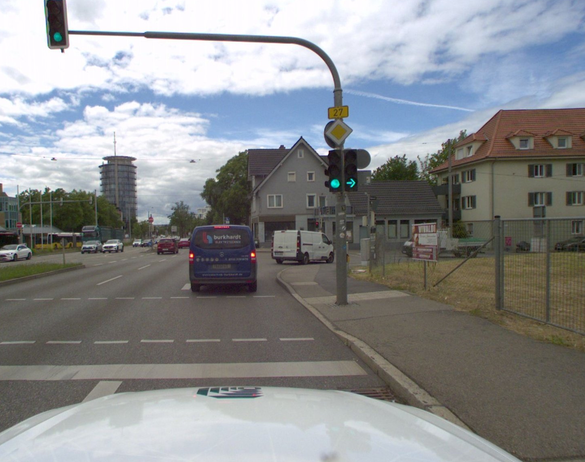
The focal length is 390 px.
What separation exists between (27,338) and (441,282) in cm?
960

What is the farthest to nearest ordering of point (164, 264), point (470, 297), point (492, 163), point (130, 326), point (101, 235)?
point (101, 235), point (492, 163), point (164, 264), point (470, 297), point (130, 326)

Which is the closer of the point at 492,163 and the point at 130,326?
the point at 130,326

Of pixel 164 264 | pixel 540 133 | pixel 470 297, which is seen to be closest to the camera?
pixel 470 297

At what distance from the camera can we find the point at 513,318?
688cm

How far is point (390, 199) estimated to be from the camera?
43645 mm

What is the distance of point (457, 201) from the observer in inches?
1959

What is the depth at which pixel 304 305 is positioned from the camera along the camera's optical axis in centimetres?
876

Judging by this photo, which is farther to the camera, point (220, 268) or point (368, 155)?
point (220, 268)

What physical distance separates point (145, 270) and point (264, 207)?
88.7ft

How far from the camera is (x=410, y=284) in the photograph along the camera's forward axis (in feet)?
34.9

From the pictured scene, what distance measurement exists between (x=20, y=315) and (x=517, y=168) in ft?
154

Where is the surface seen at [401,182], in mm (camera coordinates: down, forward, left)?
(-5170, 45550, -11288)

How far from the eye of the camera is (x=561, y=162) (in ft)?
148

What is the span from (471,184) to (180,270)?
38.3 meters

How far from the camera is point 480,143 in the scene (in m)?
46.7

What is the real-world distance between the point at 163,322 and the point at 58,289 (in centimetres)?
649

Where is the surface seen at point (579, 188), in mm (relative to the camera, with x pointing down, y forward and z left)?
(-4125, 45363, -28013)

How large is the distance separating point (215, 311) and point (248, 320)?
3.68 ft

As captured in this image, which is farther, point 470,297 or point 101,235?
point 101,235

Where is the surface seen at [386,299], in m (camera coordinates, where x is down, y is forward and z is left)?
(1.46, 8.89, -1.90)

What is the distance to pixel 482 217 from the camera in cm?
4518

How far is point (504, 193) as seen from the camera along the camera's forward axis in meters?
44.0
